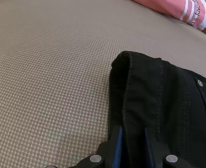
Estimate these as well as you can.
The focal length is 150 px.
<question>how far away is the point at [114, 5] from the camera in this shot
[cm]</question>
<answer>32.7cm</answer>
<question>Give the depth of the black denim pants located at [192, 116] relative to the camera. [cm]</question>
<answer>12.0cm</answer>
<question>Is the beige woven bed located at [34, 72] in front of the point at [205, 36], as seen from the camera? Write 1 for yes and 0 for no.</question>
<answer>1</answer>
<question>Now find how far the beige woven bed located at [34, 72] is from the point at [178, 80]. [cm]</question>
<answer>15.3cm</answer>
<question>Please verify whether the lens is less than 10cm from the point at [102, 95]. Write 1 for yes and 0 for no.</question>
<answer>0</answer>
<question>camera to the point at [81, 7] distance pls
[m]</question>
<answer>0.277m</answer>
